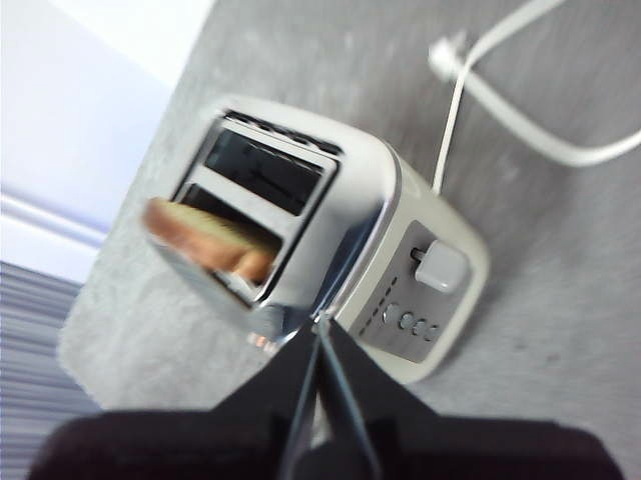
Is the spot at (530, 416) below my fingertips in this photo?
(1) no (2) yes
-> (2) yes
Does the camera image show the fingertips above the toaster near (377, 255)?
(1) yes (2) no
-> (2) no
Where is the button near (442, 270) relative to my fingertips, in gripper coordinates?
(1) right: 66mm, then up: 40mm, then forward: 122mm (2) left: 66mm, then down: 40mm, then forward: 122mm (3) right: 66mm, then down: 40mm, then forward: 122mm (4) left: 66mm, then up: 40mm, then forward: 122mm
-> (3) right: 66mm, then down: 40mm, then forward: 122mm
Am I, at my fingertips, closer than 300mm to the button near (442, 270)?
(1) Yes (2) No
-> (1) Yes
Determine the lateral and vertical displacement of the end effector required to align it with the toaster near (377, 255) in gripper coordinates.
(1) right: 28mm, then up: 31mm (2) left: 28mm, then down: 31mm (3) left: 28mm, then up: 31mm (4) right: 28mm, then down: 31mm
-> (4) right: 28mm, then down: 31mm
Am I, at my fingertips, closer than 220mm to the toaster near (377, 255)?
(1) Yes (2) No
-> (1) Yes
